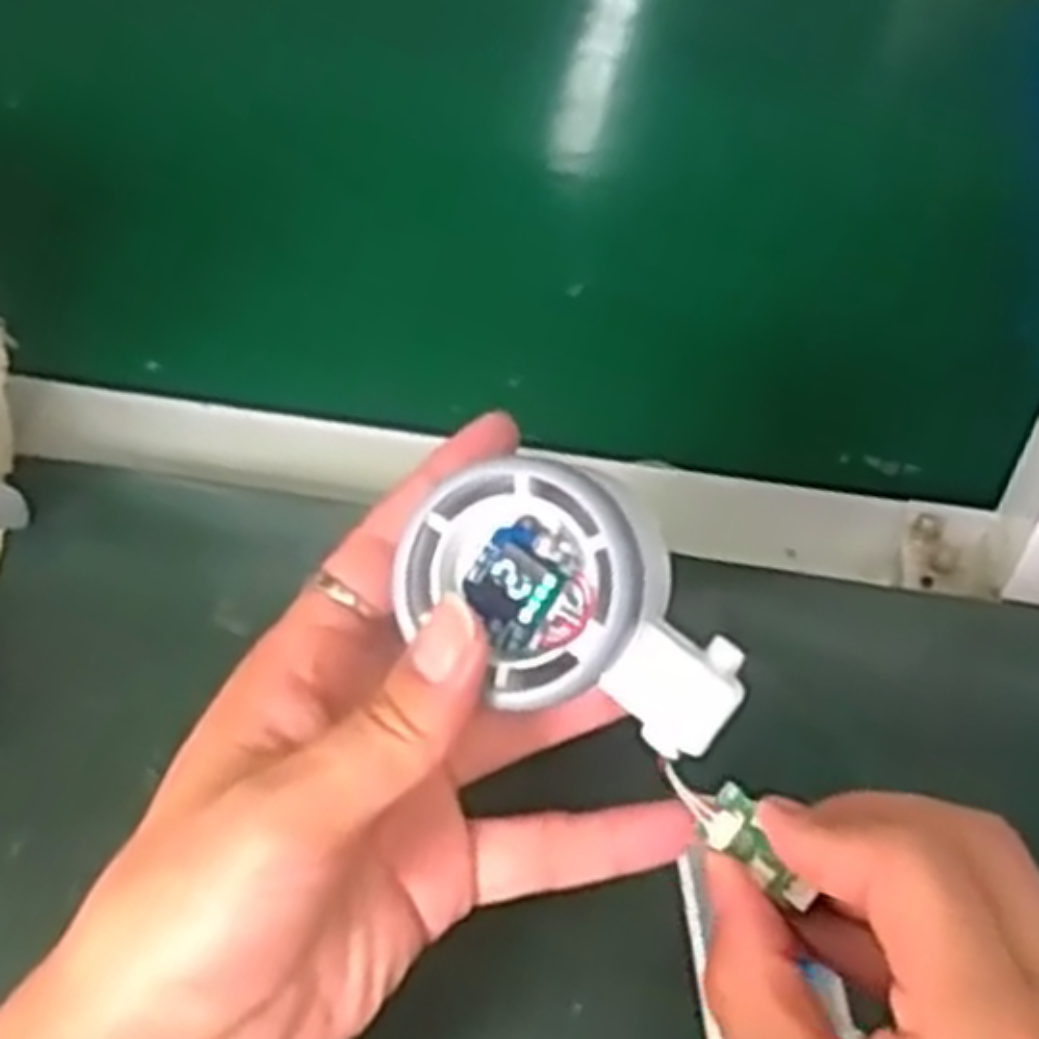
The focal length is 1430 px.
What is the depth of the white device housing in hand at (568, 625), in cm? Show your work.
Edge pixels: (427, 499), (724, 729)
Physical span ≈ 8.9 cm
Span in pixels = sqrt((724 - 427)^2 + (729 - 499)^2) = 376 px
Distance = focal length * physical span / span in pixels = 1430 * 8.9 / 376 = 33.8 cm
